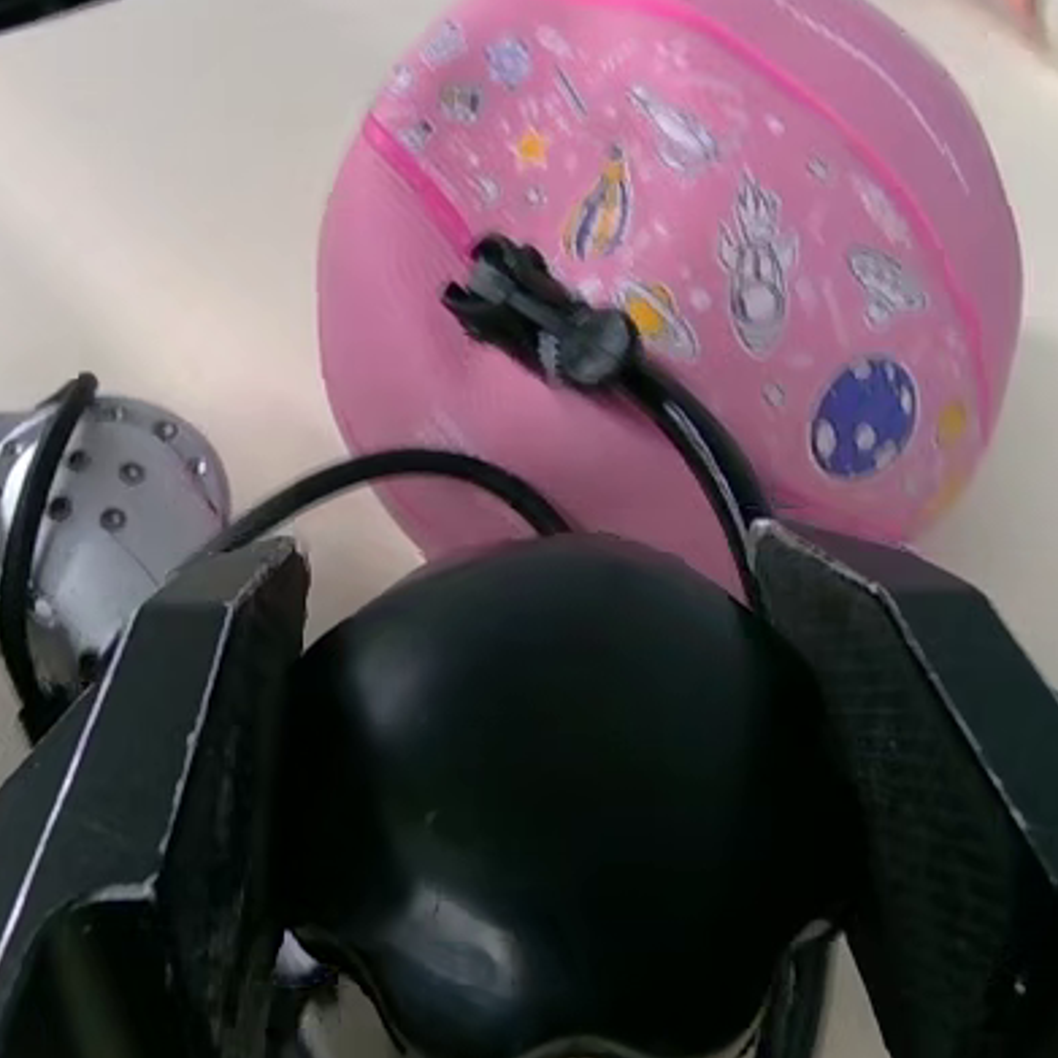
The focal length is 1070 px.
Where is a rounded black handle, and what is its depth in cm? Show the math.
Location: (534, 780)
Edges: (284, 832), (840, 792)
Span in the image = √((840 - 284)² + (832 - 792)²) = 557 px
True span ≈ 4.1 cm
Depth = focal length · true span / span in the image = 1070 · 4.1 / 557 = 7.9 cm
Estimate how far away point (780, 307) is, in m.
0.200
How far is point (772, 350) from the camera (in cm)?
20.1
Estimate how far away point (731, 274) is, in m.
0.199
